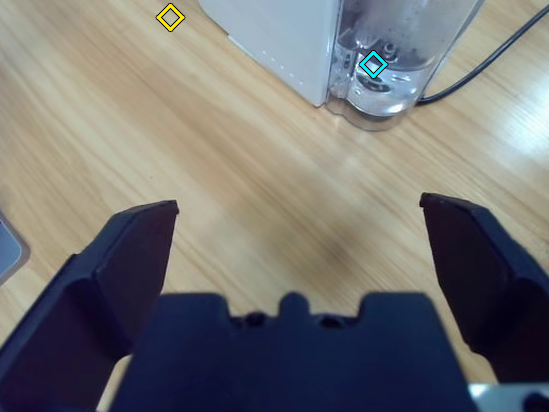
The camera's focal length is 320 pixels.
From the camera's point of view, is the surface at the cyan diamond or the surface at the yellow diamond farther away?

surface at the yellow diamond

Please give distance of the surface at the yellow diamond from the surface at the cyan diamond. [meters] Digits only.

0.24

